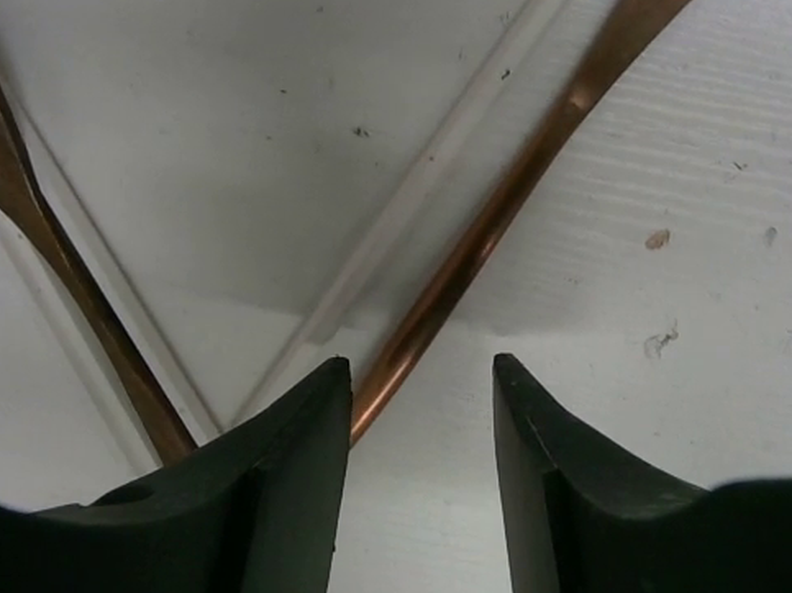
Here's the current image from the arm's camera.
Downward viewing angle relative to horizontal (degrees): 59
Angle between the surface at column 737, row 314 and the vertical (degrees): 90
